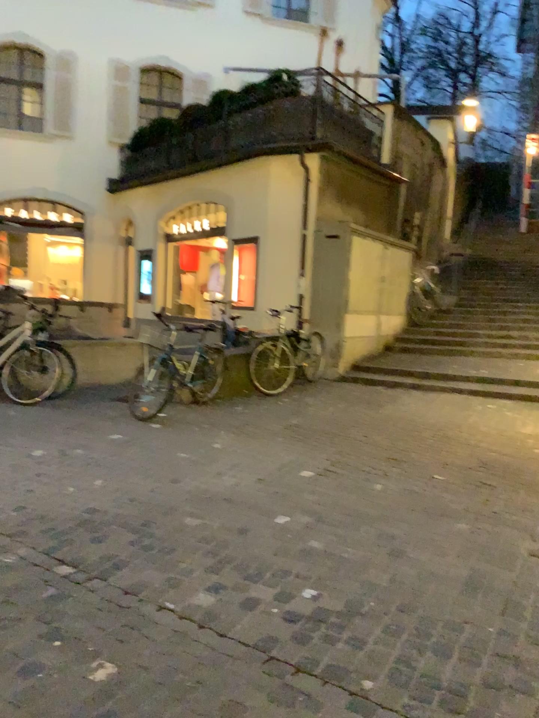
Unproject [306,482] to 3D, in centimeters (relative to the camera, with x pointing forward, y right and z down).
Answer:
(411, 26, 91)

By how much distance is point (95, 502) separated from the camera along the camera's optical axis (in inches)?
143

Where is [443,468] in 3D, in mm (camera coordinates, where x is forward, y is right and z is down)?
(4469, 1318, 883)

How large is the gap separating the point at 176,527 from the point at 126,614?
880 mm

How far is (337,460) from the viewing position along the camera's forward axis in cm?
462

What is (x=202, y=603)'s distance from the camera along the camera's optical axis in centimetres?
256

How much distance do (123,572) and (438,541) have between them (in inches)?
65.5

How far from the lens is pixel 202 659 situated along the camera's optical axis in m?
2.19

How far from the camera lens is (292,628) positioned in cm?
240

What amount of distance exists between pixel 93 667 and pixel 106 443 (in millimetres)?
2841

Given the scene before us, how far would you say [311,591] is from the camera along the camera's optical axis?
2.68 m

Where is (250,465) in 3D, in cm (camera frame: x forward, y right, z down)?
(443, -14, 85)

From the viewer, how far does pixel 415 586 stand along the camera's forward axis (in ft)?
9.06

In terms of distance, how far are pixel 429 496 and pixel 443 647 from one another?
164 cm

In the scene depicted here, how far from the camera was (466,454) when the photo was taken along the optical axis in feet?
15.8

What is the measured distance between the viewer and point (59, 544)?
306 centimetres
